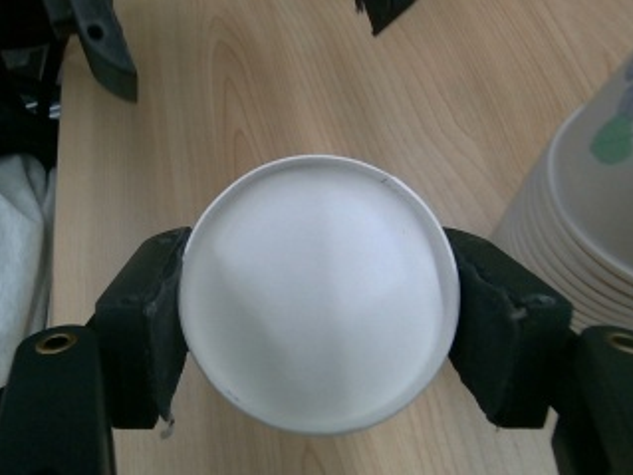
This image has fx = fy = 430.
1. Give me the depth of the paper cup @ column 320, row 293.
Roughly 0.074 m.
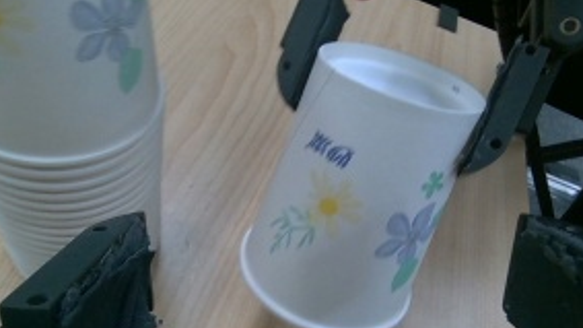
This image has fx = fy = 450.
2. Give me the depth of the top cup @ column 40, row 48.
Roughly 0.112 m.
